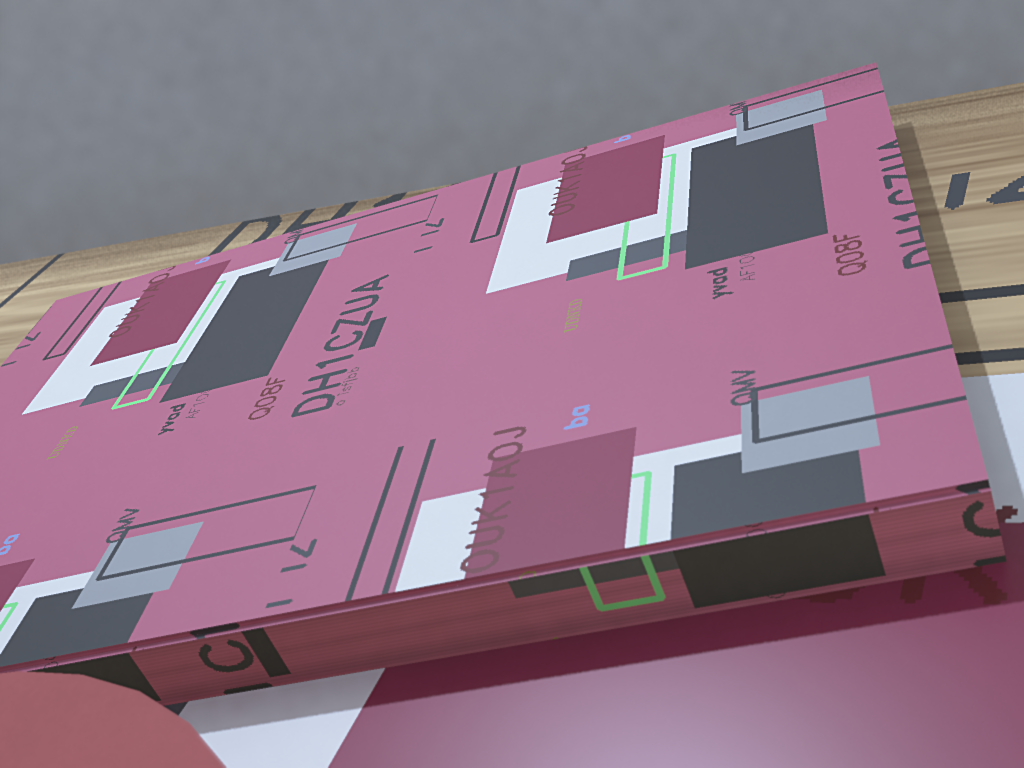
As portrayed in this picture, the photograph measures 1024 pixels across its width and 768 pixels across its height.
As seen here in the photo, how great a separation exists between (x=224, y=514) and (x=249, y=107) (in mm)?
455

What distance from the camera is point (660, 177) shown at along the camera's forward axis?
26.1 cm

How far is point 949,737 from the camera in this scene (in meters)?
0.14

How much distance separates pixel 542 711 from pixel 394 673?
2.6 cm

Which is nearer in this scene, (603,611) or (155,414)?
(603,611)

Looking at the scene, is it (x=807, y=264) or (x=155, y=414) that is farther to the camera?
(x=155, y=414)

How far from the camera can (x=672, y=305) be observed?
0.709 feet

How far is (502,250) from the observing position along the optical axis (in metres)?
0.26

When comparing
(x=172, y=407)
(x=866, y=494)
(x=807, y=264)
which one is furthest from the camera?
(x=172, y=407)

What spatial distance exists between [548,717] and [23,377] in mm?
179

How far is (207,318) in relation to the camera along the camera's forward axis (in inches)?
11.23

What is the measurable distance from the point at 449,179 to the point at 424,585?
45.4 cm

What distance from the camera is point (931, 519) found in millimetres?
158

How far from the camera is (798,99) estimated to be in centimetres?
26.9

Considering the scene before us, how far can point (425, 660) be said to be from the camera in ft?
0.60

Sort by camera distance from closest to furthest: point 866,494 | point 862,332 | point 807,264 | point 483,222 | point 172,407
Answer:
1. point 866,494
2. point 862,332
3. point 807,264
4. point 172,407
5. point 483,222

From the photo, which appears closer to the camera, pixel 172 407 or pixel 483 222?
pixel 172 407

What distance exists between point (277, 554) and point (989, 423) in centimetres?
10.5

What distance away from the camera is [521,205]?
275 millimetres

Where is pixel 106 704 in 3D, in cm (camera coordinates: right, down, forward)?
(-3.7, 2.9, 11.9)

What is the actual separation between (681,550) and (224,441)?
0.329ft

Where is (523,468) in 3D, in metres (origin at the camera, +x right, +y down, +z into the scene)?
(0.002, 0.012, 0.192)

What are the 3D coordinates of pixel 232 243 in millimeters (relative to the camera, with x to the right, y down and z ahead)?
(-77, -39, 359)
